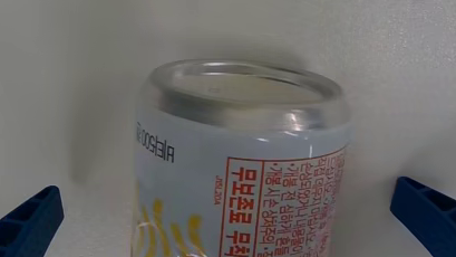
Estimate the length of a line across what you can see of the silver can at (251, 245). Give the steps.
Physical size: about 4.6 cm
Edges: (132, 241), (327, 248)
Apparent size = sqrt((327 - 132)^2 + (248 - 241)^2) = 195 px
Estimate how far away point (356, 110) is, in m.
0.13
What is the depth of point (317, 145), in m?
0.09
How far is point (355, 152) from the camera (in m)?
0.14
